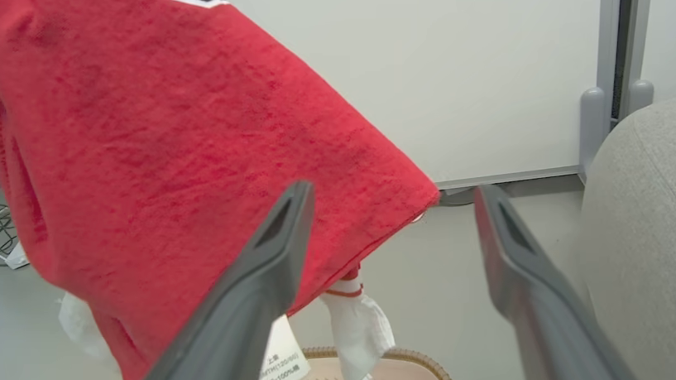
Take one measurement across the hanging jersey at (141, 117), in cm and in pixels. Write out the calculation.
Real size ≈ 11.6 cm
Edge pixels: (15, 219), (256, 25)
Size in the image = √((256 - 15)² + (219 - 25)²) = 309 px
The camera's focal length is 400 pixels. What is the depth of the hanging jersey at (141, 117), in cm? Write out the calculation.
Depth = focal length · real size / size in the image = 400 · 11.6 / 309 = 15.0 cm
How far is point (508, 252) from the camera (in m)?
0.080
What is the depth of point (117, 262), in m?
0.148
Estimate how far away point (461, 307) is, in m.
0.678
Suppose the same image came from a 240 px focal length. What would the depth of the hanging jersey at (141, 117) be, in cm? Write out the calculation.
Depth = focal length · real size / size in the image = 240 · 11.6 / 309 = 9.0 cm
